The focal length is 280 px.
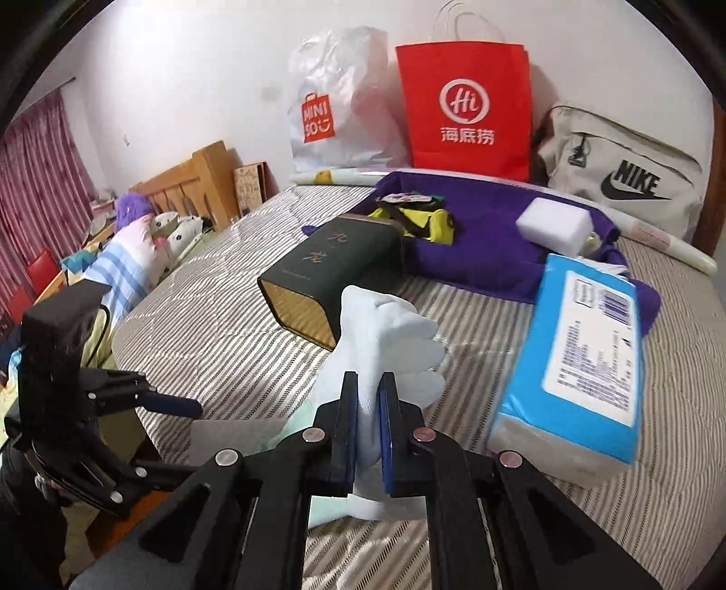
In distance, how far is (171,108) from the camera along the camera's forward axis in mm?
775

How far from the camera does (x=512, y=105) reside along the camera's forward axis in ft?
1.059

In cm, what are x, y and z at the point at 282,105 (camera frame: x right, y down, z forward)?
(-24.6, -58.3, 62.2)

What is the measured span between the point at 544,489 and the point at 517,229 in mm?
343

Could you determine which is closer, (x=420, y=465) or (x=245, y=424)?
(x=420, y=465)

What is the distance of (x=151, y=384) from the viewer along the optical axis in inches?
9.26

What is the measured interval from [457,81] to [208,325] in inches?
20.63

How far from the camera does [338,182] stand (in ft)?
1.687

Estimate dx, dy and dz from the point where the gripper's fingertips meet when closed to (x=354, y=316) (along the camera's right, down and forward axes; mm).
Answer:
(-8, -32, 12)

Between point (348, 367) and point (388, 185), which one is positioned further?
point (388, 185)

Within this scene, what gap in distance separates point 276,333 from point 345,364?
0.145m

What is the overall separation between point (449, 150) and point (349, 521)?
0.544 m

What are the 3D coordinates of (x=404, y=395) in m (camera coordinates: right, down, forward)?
(0.016, 0.039, 0.121)

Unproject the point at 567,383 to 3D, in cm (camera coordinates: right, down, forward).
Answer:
(10.5, 4.0, 11.6)

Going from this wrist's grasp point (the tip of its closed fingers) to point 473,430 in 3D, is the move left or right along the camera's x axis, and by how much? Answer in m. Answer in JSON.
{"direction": "right", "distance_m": 0.070}

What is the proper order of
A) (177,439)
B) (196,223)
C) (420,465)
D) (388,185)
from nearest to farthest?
1. (420,465)
2. (177,439)
3. (388,185)
4. (196,223)

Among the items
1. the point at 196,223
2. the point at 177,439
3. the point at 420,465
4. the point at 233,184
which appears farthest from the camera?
the point at 196,223

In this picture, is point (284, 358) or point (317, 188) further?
point (317, 188)

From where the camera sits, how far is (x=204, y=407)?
208 mm

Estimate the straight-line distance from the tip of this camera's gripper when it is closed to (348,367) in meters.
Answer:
0.014

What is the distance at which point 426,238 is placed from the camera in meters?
0.299

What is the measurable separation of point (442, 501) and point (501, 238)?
324mm

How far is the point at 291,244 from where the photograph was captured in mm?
386

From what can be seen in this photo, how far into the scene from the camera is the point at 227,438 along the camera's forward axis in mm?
180

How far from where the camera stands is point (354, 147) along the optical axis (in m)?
0.470

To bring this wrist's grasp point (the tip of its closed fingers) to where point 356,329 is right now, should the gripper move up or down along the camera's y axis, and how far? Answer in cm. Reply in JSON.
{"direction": "up", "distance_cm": 2.6}

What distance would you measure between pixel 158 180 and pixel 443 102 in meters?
1.449
